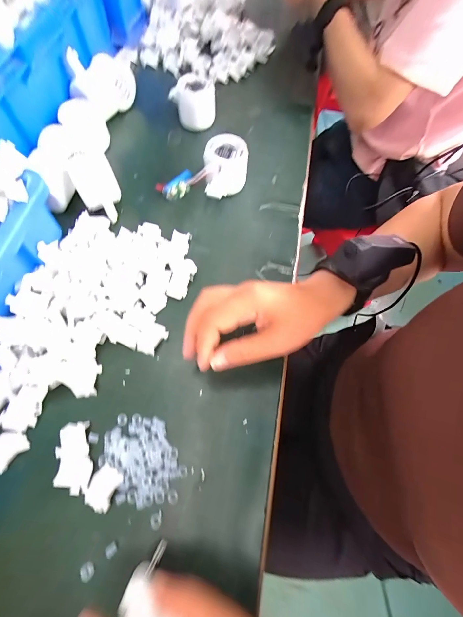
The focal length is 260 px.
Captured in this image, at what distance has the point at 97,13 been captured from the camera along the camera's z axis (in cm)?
48.7

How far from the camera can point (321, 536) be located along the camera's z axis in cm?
32.6

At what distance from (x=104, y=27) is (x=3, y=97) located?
30.5 cm

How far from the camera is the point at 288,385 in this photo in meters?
0.419

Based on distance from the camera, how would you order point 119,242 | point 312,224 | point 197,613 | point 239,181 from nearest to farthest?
point 197,613, point 119,242, point 239,181, point 312,224

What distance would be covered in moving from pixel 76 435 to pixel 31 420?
50 mm

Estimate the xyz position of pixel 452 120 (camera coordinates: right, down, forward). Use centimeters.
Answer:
(42.2, -35.4, 54.1)

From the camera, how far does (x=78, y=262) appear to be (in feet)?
1.079

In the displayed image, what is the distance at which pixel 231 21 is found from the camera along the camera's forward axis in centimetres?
57.1

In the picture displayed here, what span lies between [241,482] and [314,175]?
72.2 cm

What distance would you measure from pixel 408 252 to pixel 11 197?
14.97 inches

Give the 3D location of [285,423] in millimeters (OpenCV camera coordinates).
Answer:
(85, 180, 392)

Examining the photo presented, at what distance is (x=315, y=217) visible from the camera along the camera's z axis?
726 mm

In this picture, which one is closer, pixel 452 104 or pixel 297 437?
pixel 297 437

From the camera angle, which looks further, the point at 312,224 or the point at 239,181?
the point at 312,224

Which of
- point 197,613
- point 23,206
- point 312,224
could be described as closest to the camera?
point 197,613

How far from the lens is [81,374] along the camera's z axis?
0.271 meters

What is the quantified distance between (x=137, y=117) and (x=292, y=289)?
0.485 meters

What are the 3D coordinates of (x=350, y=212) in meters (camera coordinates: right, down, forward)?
(0.304, -0.241, 0.701)

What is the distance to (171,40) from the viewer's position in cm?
55.2

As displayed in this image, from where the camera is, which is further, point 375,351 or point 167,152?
point 167,152

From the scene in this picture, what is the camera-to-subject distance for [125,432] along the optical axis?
0.834 ft

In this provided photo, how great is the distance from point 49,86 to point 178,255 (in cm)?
31.7
